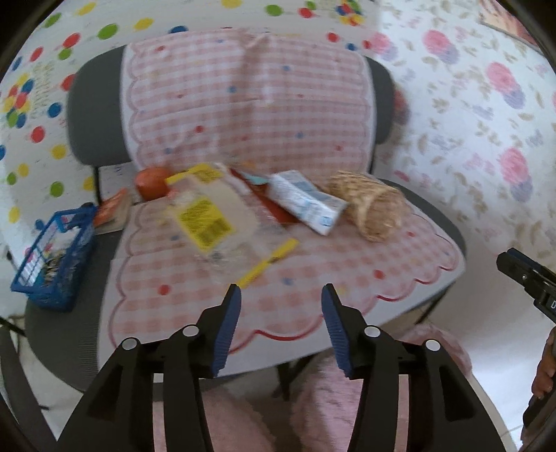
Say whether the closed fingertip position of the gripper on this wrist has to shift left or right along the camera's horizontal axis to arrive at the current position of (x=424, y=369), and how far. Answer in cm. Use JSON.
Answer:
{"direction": "right", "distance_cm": 5.0}

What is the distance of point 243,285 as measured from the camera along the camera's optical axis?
222 mm

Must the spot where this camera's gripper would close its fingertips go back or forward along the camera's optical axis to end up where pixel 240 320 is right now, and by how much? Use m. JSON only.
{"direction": "forward", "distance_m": 0.063}

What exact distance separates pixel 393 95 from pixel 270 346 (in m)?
0.654

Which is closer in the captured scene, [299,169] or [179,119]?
[179,119]

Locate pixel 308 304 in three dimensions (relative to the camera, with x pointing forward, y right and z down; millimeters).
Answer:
(220, 31, 72)

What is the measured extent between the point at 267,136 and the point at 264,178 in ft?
0.570

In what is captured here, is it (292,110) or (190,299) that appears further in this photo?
(292,110)

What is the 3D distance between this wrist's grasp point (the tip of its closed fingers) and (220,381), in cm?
11.5

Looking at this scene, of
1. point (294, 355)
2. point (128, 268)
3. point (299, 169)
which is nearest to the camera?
point (294, 355)

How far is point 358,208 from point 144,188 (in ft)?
1.243

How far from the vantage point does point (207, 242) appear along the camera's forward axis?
0.756 ft

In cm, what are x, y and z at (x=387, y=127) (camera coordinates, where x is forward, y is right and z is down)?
(48.5, 30.1, -30.3)

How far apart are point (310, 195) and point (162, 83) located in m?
0.352

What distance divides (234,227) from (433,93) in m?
0.756

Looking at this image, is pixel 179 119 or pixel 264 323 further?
pixel 179 119

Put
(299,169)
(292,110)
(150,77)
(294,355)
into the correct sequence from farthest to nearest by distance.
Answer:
(299,169) → (292,110) → (150,77) → (294,355)

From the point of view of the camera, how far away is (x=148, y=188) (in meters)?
0.349

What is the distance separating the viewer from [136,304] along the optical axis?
0.192m

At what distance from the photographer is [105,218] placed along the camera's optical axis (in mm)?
275

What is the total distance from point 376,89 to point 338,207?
0.411 meters

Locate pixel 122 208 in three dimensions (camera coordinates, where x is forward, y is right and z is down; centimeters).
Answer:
(30.2, -27.7, -4.9)

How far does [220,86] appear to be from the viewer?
31.7 centimetres

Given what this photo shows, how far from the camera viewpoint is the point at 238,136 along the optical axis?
395 millimetres

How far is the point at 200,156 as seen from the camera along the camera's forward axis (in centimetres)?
39.1

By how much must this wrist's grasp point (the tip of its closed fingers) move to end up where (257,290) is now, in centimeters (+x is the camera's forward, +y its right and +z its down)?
(8.8, -2.2, 2.1)

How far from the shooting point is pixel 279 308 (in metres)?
0.209
